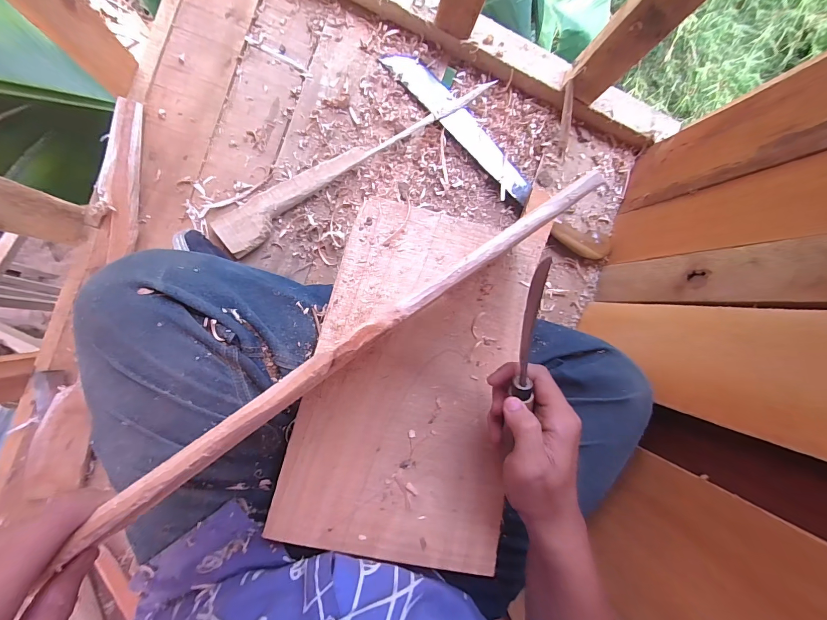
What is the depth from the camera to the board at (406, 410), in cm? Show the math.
Opposite edges: (435, 212), (377, 559)
Real size across the line of sight ≈ 33.7 cm
Apparent size = √((435 − 377)² + (559 − 212)²) = 352 px
Focal length ≈ 350 px
Depth = focal length × real size ÷ apparent size = 350 × 33.7 ÷ 352 = 33.5 cm
